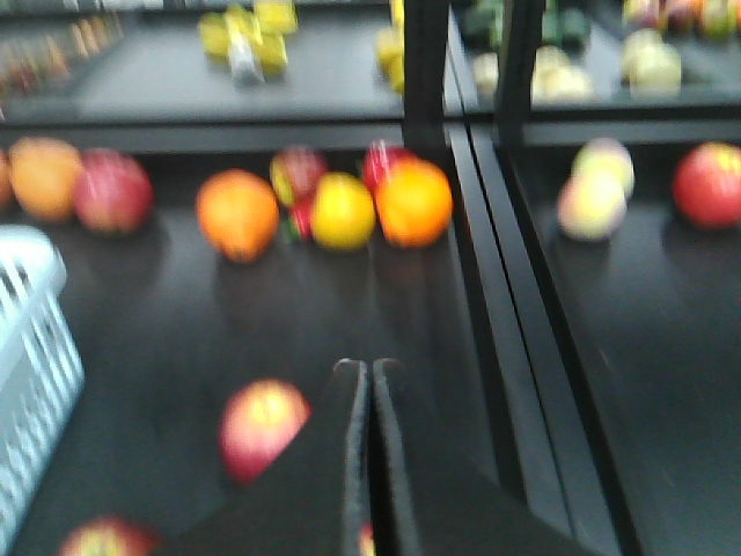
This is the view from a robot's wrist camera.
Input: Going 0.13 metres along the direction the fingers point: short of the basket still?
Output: Yes
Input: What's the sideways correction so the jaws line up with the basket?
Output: Just about 0.263 metres left.
